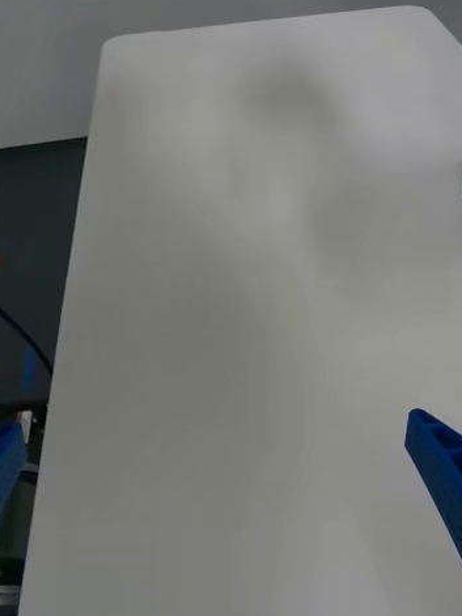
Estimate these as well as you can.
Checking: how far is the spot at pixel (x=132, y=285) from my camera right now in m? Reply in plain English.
The depth of the spot at pixel (x=132, y=285) is 0.531 m.
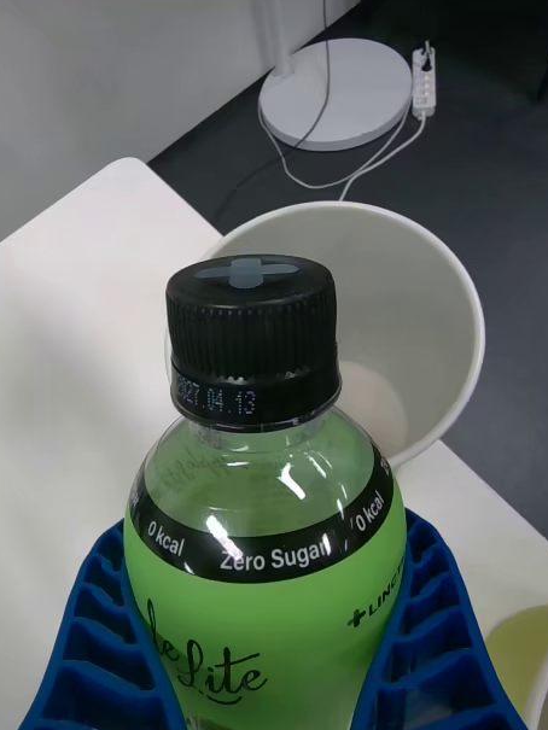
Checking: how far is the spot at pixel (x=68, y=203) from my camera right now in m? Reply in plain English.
The depth of the spot at pixel (x=68, y=203) is 0.742 m.
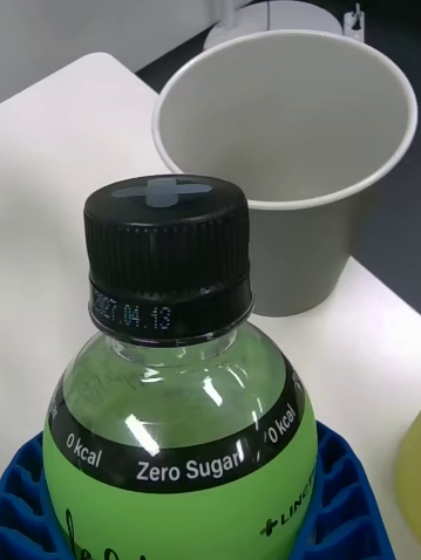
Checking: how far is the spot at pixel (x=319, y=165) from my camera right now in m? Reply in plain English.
The depth of the spot at pixel (x=319, y=165) is 0.521 m.
